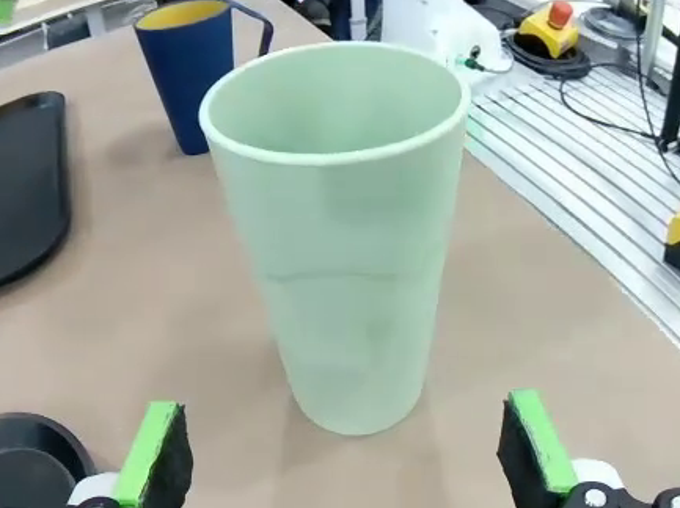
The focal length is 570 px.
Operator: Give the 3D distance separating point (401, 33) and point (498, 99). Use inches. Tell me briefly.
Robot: In the real scene, point (401, 33) and point (498, 99) are separated by 6.7 inches, point to point.
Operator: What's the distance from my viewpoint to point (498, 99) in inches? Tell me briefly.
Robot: Point (498, 99) lies at roughly 31.1 inches from the camera.
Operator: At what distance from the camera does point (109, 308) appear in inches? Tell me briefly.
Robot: From where the picture was taken, point (109, 308) is about 13.2 inches away.
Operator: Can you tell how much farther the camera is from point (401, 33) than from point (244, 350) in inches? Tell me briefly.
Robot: From the camera, point (401, 33) is more distant than point (244, 350) by 18.6 inches.
